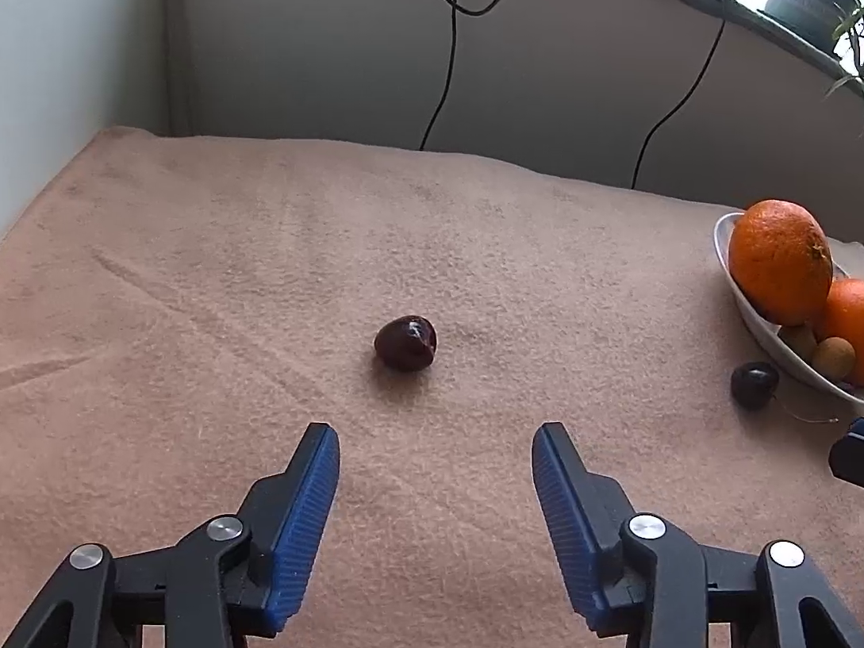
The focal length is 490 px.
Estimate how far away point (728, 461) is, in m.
0.187
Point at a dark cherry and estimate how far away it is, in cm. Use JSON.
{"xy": [408, 342], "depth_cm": 18.6}
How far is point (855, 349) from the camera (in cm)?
20.4
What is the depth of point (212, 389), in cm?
16.6
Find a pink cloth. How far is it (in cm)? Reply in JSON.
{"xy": [183, 302], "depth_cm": 19.3}
